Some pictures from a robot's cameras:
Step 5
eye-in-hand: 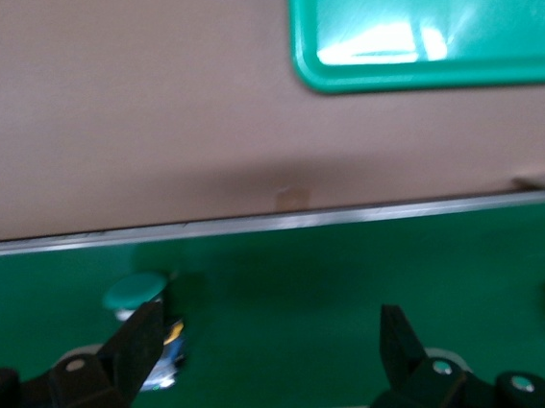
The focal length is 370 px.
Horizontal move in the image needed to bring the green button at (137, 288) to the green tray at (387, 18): right.
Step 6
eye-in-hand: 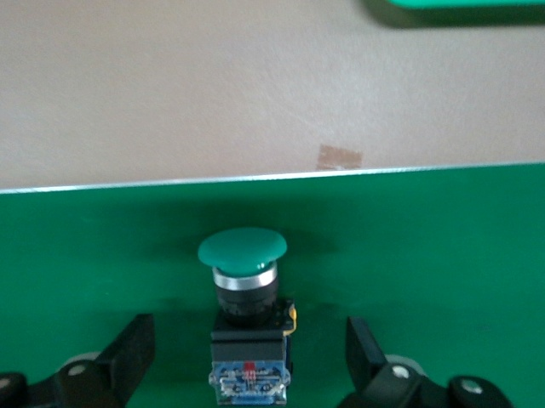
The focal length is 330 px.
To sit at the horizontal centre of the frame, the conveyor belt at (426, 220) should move left.
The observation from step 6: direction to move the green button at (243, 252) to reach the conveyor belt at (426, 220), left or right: right
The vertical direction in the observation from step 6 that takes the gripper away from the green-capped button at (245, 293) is down.
